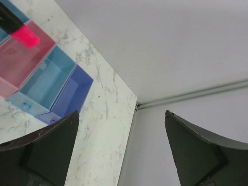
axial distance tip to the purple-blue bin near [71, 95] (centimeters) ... 22.7
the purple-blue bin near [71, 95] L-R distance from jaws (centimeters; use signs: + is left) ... 16.0
